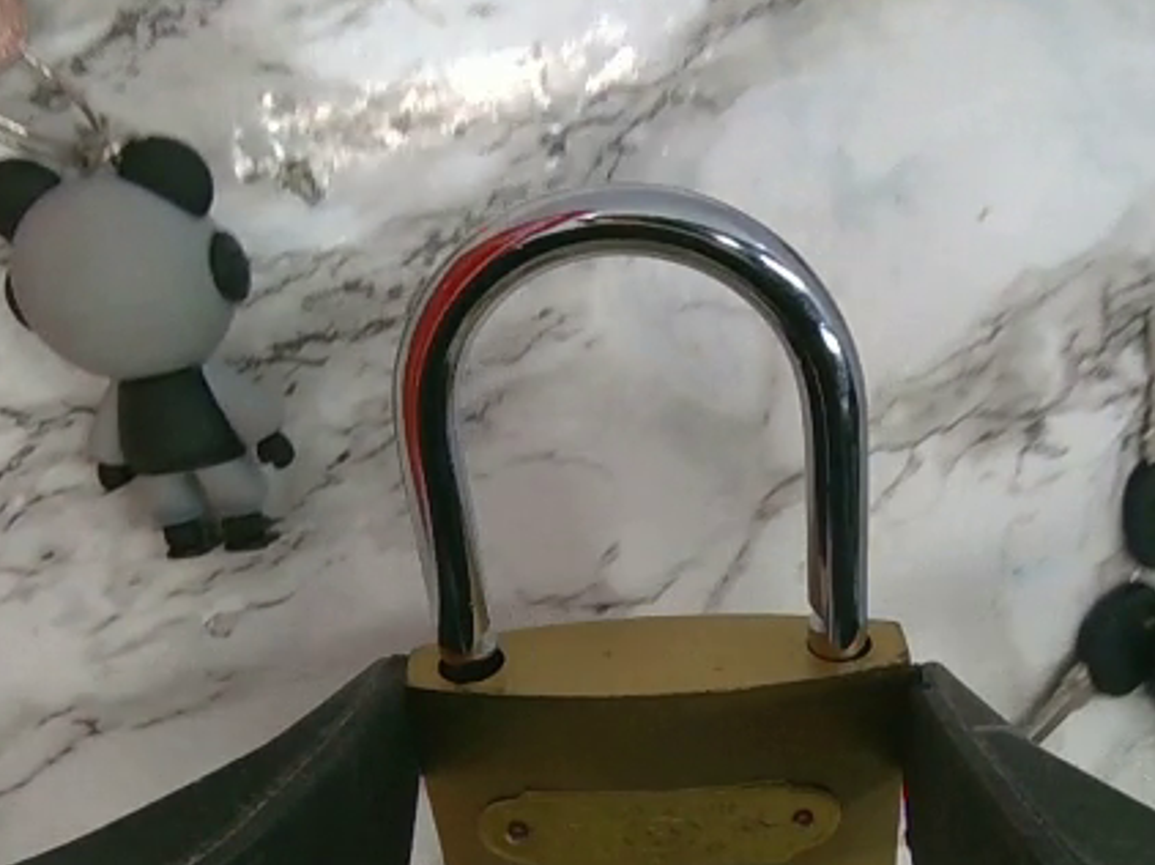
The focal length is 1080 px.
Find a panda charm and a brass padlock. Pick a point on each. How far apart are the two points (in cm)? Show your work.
Panda charm: pixel (187, 431), depth ≈ 14.7 cm
Brass padlock: pixel (655, 784), depth ≈ 14.2 cm
Gap across the image ≈ 8.0 cm
Depth gap = 14.7 − 14.2 = 0.5 cm
Total distance = √(gap across the image² + depth gap²) = √(8.0² + 0.5²) = 8.0 cm
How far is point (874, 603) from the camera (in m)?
0.231
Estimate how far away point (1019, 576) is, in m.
0.249
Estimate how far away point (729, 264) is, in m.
0.113
